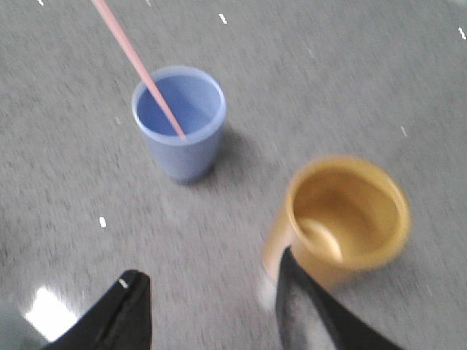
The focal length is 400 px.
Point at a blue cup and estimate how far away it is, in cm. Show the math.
Position in the image: (193, 95)
Endpoints: (145, 139), (224, 103)
Span in the image = √((224 - 145)² + (139 - 103)²) = 87 px
Actual span ≈ 7.4 cm
Distance from the camera = focal length × actual span / span in the image = 400 × 7.4 / 87 = 34.0 cm
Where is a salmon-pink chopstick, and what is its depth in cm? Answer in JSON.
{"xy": [103, 12], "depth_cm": 30.1}
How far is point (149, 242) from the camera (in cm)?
40.0
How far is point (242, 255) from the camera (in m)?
0.393
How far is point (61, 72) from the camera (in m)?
0.495
